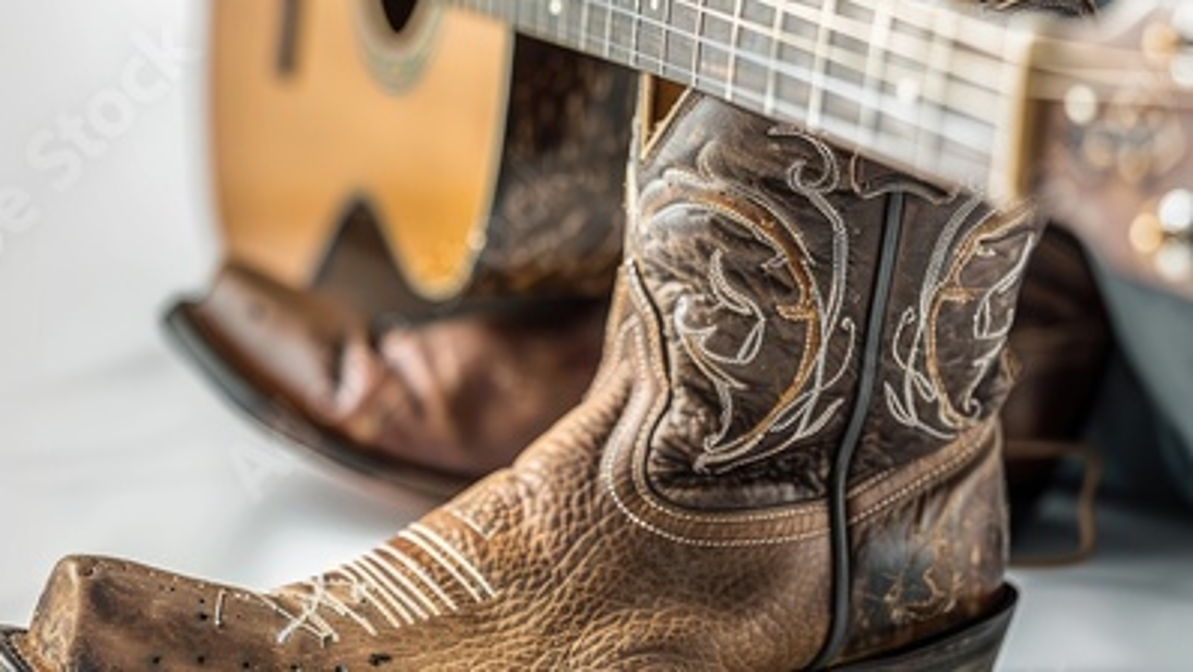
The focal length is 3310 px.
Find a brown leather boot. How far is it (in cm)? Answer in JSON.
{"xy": [394, 376], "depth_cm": 130.9}
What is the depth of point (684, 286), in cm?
102.6
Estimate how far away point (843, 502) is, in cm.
104.5
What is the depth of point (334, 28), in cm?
145.4
